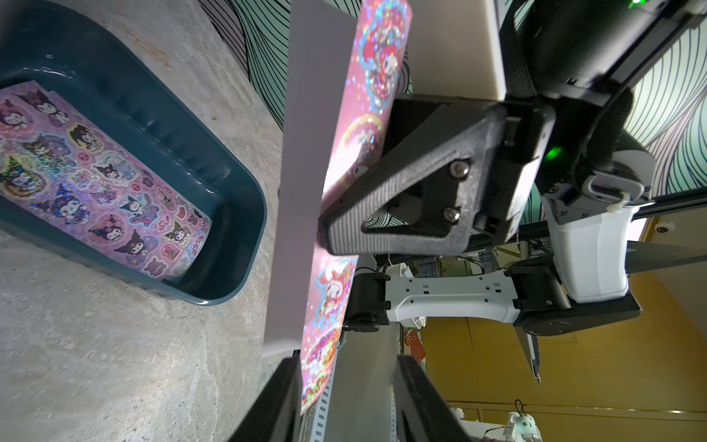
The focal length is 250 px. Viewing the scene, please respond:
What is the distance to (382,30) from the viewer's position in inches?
3.62

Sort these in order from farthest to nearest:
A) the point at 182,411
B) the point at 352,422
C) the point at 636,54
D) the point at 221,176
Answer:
the point at 352,422
the point at 221,176
the point at 182,411
the point at 636,54

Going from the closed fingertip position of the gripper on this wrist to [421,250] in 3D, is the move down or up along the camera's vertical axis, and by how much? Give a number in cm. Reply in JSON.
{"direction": "up", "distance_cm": 3.9}

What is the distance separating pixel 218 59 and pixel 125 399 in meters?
0.438

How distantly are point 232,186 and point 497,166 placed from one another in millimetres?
307

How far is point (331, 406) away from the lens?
465mm

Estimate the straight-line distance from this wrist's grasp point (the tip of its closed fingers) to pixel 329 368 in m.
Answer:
0.044

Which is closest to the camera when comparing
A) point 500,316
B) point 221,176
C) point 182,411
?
point 182,411

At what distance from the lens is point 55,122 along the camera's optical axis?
0.681 feet

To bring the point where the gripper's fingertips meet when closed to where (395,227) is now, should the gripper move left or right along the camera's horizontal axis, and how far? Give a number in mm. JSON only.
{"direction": "right", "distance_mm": 22}

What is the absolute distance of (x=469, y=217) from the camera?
126mm

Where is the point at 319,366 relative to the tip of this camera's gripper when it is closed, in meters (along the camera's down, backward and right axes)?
(0.016, -0.030, -0.015)

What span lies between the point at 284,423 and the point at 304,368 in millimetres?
42

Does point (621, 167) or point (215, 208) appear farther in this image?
point (215, 208)

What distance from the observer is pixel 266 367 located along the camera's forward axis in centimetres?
35.8

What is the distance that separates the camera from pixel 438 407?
66 millimetres

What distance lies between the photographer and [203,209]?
31.9cm

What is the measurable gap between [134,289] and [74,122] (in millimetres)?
151

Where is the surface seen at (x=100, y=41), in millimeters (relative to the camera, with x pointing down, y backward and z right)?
(-146, -210, -211)

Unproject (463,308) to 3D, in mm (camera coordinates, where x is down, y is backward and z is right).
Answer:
(121, -384, 178)

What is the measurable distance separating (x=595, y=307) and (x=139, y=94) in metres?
0.574

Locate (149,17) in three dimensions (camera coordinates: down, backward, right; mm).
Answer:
(-246, -312, -251)

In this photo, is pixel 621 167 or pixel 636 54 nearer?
pixel 636 54

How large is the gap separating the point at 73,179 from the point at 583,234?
0.469m

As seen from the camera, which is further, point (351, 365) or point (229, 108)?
point (351, 365)

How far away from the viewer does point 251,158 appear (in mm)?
418

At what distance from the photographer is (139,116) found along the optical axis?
26.0 cm
